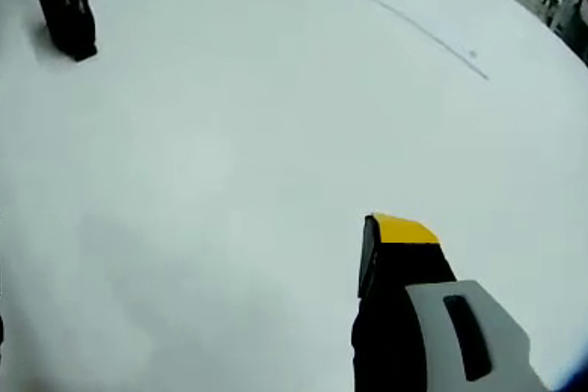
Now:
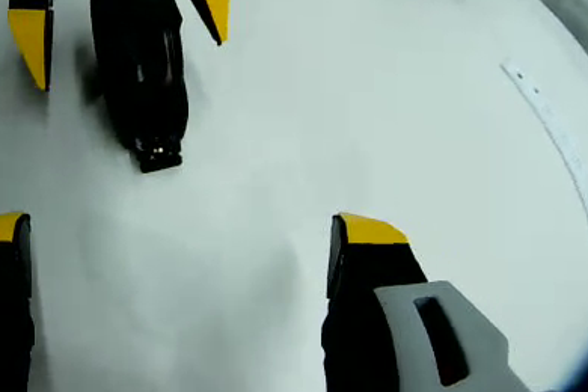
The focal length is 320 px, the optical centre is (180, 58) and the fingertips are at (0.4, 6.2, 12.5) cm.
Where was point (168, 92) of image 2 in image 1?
[84, 17]
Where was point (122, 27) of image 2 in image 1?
out of view
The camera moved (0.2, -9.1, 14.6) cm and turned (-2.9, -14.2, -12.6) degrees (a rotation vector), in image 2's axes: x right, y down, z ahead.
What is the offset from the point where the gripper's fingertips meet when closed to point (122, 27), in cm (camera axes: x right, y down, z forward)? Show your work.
Same point in image 1: out of view, so can't triangulate
Depth ~ 16.4 cm
Right of the camera = (x - centre x) * depth / focal length = (122 - 180) * 16.4 / 320 = -3.0 cm
Down from the camera = (y - centre y) * depth / focal length = (27 - 58) * 16.4 / 320 = -1.6 cm
Offset = (right, down, depth) - fingertips = (-3.0, -1.6, 16.4) - (0.4, 6.2, 12.5) = (-3.4, -7.8, 3.9) cm
Between the fingers? no
